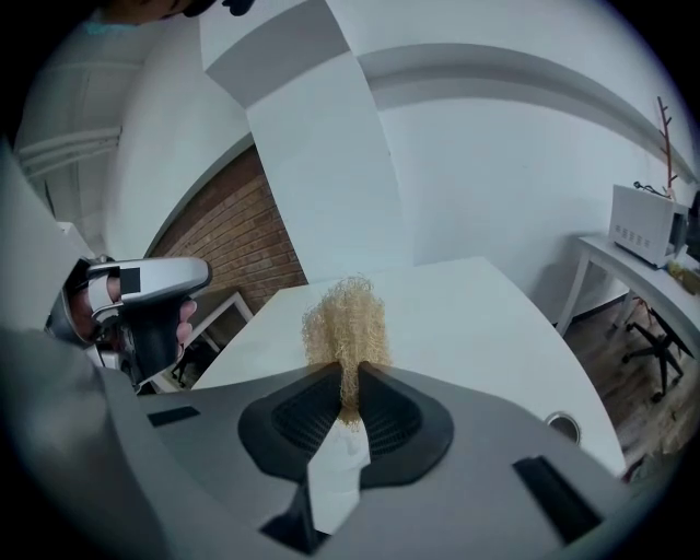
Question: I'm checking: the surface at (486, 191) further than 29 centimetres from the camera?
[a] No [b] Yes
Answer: b

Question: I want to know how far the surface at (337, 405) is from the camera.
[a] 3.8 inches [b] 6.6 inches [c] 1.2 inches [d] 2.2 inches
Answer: a

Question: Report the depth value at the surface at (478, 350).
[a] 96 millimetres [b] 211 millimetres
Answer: b

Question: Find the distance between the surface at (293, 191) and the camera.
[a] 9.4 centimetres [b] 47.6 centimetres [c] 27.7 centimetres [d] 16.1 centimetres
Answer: b

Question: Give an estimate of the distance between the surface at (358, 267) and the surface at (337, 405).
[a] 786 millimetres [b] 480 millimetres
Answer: b

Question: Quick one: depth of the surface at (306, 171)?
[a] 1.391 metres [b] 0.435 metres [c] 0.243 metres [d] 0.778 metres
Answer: b

